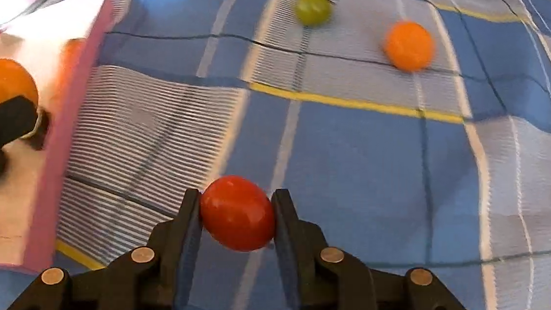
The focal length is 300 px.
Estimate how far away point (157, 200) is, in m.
0.171
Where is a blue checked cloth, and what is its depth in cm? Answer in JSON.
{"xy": [489, 167], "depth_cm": 14.6}
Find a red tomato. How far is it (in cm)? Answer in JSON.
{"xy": [238, 215], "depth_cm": 10.1}
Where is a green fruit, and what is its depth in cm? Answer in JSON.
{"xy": [315, 7], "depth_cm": 24.0}
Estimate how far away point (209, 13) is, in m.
0.282
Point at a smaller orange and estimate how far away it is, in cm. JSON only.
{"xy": [407, 44], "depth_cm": 19.5}
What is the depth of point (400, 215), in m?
0.144
